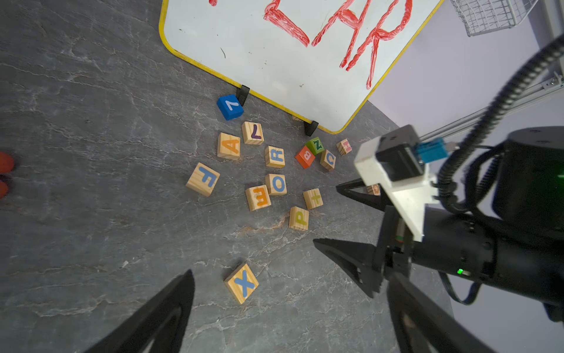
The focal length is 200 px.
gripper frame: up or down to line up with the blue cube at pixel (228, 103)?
up
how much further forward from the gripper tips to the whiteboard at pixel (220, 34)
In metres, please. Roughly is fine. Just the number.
0.27
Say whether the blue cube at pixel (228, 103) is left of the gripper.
Yes.
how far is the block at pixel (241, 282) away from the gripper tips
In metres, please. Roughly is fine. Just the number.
0.17
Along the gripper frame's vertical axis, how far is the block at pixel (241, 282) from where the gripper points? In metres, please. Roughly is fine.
0.13 down
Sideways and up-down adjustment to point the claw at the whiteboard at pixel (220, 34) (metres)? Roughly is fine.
0.09 left / 0.13 up
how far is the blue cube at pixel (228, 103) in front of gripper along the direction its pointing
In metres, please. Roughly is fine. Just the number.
0.26
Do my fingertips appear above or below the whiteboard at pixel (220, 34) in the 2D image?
Below.
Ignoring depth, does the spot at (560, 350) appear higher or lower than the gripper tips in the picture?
Lower.
